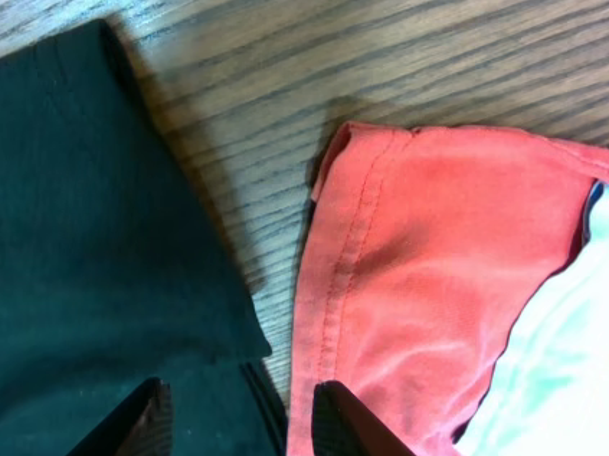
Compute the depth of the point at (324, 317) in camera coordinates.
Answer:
I'd estimate 17.4 cm.
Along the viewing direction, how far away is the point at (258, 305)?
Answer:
Around 17.9 cm.
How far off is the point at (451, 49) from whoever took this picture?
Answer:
Roughly 14.5 cm from the viewpoint.
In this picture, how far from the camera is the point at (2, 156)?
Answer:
13.3 cm, roughly.
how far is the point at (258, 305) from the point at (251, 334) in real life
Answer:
1.1 cm or so.
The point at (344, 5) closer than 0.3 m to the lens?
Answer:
Yes
